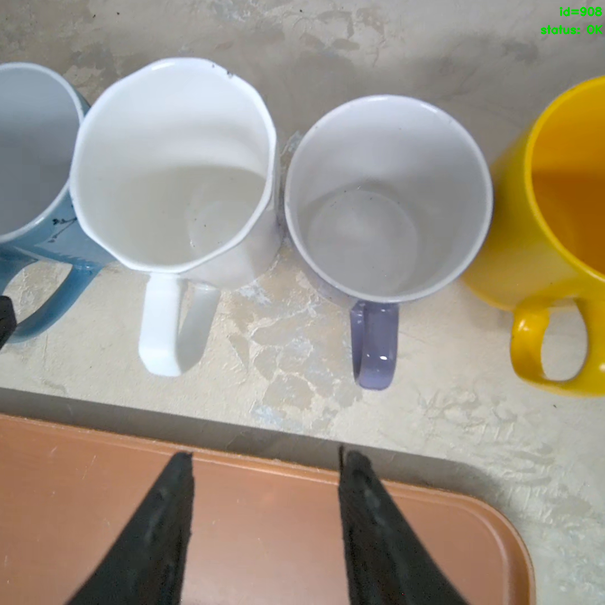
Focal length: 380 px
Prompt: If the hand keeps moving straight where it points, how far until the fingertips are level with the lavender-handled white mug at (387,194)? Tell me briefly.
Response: Around 17.4 cm forward.

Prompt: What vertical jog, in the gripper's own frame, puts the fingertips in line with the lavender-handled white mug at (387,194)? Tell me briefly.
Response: Target offset 1.5 cm up.

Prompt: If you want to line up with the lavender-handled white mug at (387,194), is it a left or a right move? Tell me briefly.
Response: The lavender-handled white mug at (387,194)? right.

